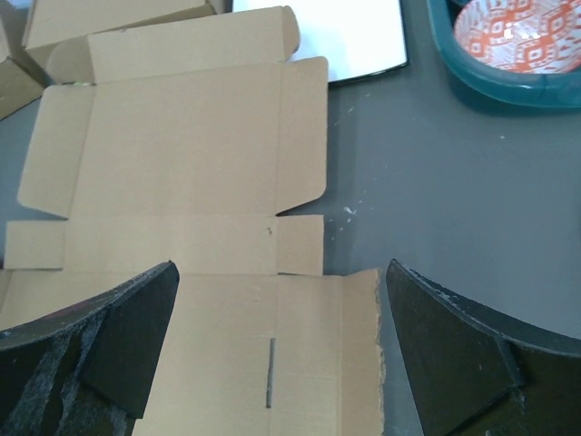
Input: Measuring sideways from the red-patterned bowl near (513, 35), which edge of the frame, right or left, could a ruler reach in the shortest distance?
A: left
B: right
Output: B
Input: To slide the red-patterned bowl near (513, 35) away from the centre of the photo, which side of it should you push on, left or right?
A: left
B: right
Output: A
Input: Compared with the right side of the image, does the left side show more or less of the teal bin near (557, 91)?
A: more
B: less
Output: B
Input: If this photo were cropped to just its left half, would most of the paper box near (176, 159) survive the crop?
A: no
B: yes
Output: B
